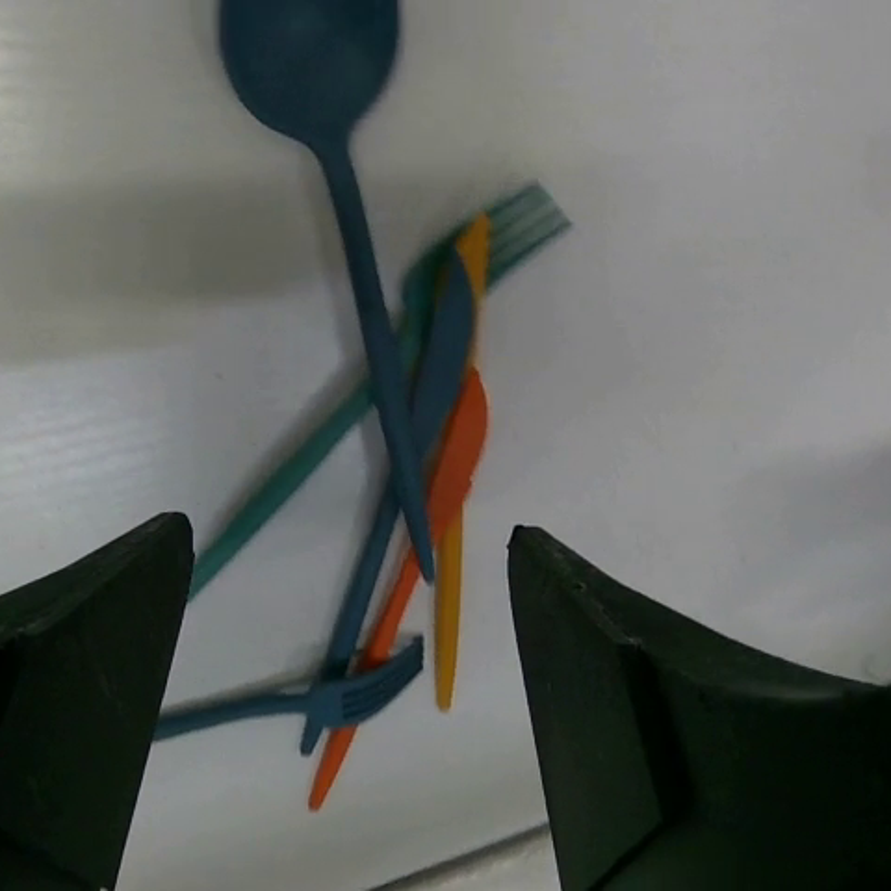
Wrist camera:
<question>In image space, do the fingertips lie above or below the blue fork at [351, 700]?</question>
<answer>above</answer>
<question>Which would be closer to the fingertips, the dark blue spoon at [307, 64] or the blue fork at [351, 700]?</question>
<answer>the dark blue spoon</answer>
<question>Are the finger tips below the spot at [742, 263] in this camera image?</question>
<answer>yes</answer>
